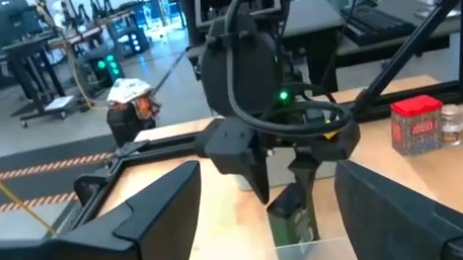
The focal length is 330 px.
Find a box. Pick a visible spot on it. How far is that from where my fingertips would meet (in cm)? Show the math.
Where the fingertips would meet: at (266, 179), depth ≈ 11.0 cm
Box: at (413, 110), depth ≈ 49.8 cm
Forward = object depth - fingertip depth = 49.8 - 11.0 = 38.8 cm
Right of the fingertips ≈ 26.1 cm
Down from the fingertips ≈ -3.7 cm
Total distance = sqrt(forward^2 + right^2 + down^2) = sqrt(38.8^2 + 26.1^2 + (-3.7)^2) = 46.9 cm
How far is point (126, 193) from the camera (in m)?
0.628
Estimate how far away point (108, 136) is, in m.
3.221
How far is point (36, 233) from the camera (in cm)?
205.3
